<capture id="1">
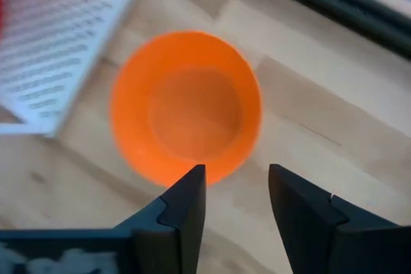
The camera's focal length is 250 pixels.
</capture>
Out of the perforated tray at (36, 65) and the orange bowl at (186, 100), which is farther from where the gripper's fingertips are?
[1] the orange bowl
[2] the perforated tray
2
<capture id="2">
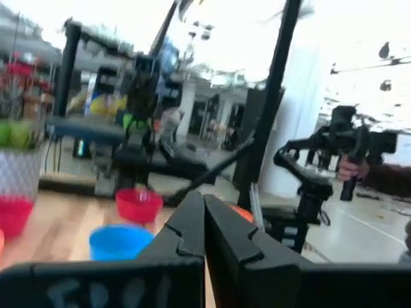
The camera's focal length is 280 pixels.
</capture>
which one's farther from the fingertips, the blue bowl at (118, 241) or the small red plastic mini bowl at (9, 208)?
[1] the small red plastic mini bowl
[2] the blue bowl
1
